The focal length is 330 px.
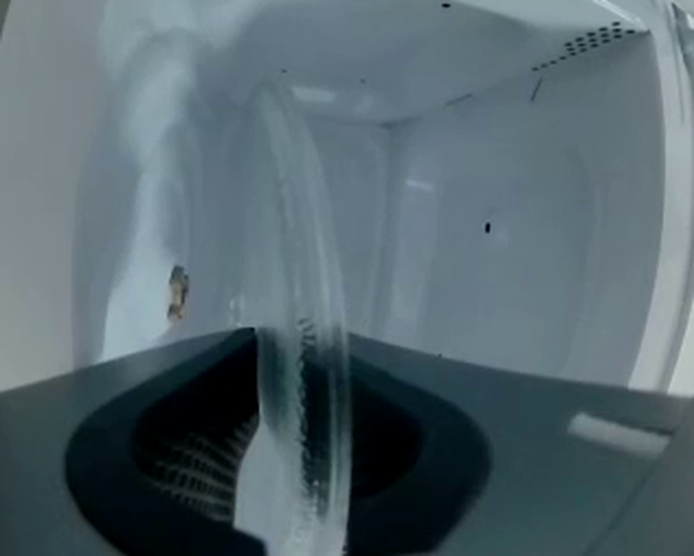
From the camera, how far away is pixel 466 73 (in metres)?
0.17

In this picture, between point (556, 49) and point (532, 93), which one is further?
point (532, 93)

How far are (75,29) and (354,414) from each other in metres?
0.11

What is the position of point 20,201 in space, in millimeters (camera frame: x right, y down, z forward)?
(-68, -11, 49)

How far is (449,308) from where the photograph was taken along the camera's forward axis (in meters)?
0.27

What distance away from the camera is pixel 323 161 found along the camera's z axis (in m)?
0.31

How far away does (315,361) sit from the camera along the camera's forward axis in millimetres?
87

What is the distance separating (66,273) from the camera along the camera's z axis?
0.187 feet

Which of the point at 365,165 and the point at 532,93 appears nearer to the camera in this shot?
the point at 532,93

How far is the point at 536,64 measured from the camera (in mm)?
129

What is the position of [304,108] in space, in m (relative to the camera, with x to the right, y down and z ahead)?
(-0.035, -0.150, 0.270)

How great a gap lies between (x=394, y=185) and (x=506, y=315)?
165 mm

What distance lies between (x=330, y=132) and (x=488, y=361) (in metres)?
0.23

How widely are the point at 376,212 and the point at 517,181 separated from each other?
6.64 inches

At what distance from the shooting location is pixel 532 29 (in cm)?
10.0

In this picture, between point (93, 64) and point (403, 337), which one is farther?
point (403, 337)

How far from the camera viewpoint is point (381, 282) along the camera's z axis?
0.35 metres

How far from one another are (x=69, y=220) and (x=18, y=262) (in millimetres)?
16

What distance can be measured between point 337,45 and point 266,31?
0.04 m

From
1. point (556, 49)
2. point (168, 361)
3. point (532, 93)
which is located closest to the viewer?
point (168, 361)

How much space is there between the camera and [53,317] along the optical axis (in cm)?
5.8

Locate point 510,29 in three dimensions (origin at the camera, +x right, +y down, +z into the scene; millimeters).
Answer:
(75, -96, 111)

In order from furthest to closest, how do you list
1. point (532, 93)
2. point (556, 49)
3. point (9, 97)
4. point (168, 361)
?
point (532, 93) → point (556, 49) → point (168, 361) → point (9, 97)
